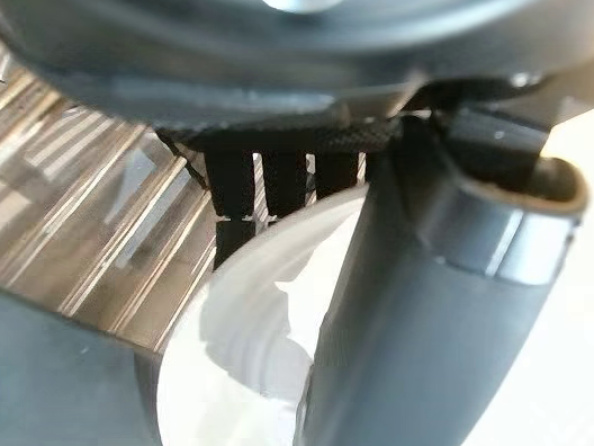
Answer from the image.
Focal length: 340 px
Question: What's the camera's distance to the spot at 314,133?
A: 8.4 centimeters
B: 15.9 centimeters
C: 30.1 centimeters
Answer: A: 8.4 centimeters

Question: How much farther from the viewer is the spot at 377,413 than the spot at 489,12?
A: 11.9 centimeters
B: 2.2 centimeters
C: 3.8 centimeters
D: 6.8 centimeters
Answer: B: 2.2 centimeters

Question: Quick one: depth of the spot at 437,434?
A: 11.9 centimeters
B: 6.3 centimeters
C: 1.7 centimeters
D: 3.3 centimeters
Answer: B: 6.3 centimeters

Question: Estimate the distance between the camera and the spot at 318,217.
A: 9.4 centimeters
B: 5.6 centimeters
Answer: A: 9.4 centimeters

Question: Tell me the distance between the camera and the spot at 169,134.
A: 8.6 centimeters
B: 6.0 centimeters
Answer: A: 8.6 centimeters

